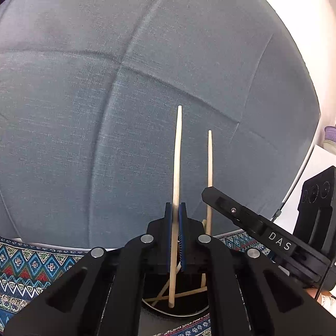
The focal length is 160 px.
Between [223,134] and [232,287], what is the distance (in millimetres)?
234

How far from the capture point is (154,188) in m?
0.242

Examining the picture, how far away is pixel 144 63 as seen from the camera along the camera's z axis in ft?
0.488

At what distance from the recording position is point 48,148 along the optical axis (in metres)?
0.148

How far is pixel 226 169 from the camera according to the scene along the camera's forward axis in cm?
29.4

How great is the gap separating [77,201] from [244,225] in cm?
21.2

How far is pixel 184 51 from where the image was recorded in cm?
15.8

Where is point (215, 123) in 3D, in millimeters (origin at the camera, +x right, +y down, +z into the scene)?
(72, -69, 229)

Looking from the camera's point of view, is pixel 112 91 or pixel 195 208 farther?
pixel 195 208

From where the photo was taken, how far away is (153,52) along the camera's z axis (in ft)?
0.480

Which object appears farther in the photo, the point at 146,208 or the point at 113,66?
the point at 146,208

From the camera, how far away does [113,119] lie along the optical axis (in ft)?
0.550

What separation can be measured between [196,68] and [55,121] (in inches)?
7.22

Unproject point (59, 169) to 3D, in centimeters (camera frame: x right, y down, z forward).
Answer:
(-13.5, 0.2, 16.6)

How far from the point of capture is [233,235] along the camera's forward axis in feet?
1.586

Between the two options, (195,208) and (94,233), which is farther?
(195,208)

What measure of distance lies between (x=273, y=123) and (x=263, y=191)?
24.2 centimetres

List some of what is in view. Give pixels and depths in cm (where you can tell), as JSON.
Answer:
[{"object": "grey-blue fabric backdrop", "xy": [97, 116], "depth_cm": 15.7}, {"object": "blue patterned cloth", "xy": [6, 266]}, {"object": "dark round holder", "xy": [177, 307]}, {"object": "wooden chopstick", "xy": [176, 160]}]
